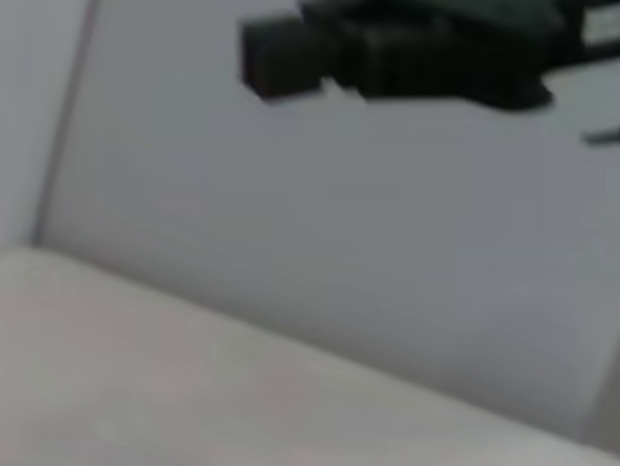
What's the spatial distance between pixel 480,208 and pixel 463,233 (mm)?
22 millimeters
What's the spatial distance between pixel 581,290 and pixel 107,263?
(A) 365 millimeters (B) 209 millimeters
(A)
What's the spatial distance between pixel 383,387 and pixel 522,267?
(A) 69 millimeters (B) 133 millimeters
(B)
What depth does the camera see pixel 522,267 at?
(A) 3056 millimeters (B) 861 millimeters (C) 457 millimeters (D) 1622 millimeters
(B)
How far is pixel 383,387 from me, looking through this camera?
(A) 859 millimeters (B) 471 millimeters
(A)
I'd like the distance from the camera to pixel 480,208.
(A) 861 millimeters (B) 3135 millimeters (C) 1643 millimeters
(A)
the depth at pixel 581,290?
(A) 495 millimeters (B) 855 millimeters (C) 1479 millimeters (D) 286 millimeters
(B)
